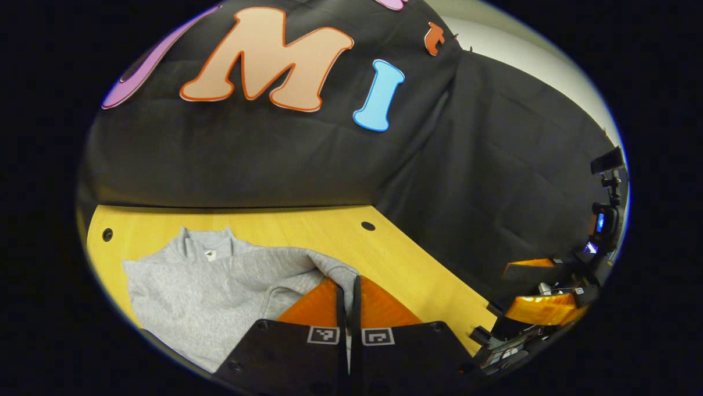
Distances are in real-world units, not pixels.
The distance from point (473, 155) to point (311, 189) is 66.1 centimetres.
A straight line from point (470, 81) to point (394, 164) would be 59.1 centimetres long.
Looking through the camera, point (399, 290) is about 38.6 centimetres away.
